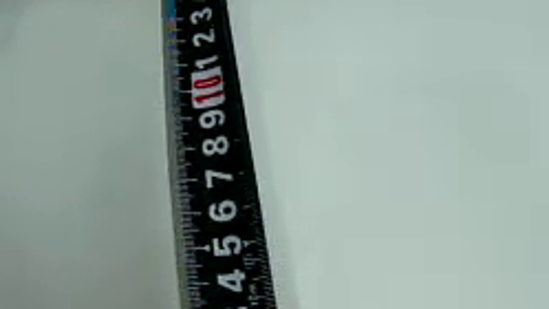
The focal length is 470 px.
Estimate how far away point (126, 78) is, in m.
0.157
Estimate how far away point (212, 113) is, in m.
0.135
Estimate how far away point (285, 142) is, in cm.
14.9
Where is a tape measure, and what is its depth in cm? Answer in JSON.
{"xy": [225, 265], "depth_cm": 11.9}
